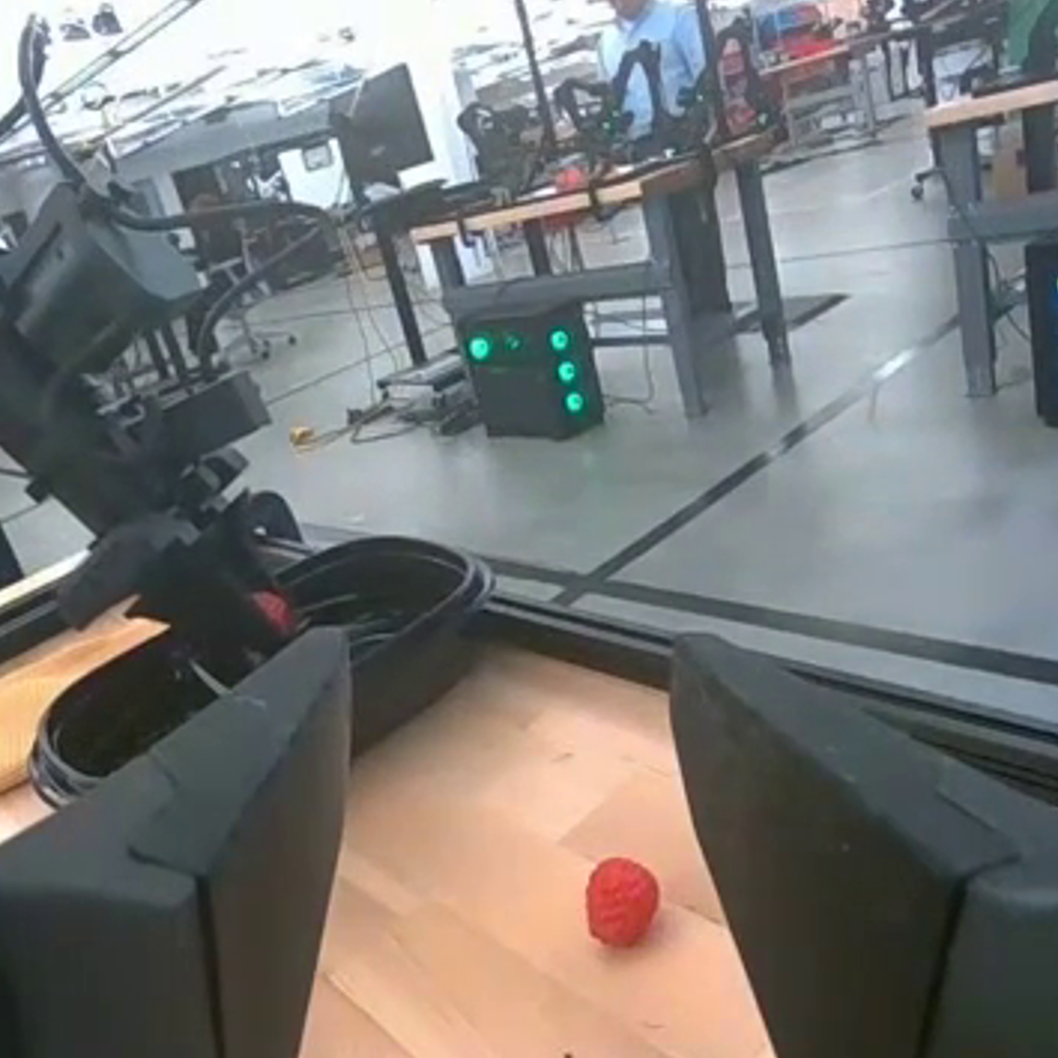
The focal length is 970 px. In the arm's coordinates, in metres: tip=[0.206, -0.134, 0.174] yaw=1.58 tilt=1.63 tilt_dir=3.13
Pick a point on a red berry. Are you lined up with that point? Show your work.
Red berry: pixel (620, 901)
Where the gripper would land if it went straight down: below the picture
Gap right in the picture ≈ 0.002 m
Gap up in the picture ≈ 0.160 m
Picture right, in the arm's axes = (cos(yaw), sin(yaw)) = (cos(1.58), sin(1.58)) = (-0.009, 1.000)
Picture up, in the arm's axes = (-sin(yaw), cos(yaw)) = (-1.000, -0.009)
Move = gap right × picture right + gap up × picture up = 0.002 × (-0.009, 1.000) + 0.160 × (-1.000, -0.009) = (-0.160, 0.001) m
Goal = tip + move = (0.206, -0.134) + (-0.160, 0.001) = (0.046, -0.133) m
Distance to move = √((-0.160)² + 0.001²) = 0.160 m
Lined up (within 0.02 m)? 0.160 ≥ 0.02, so no
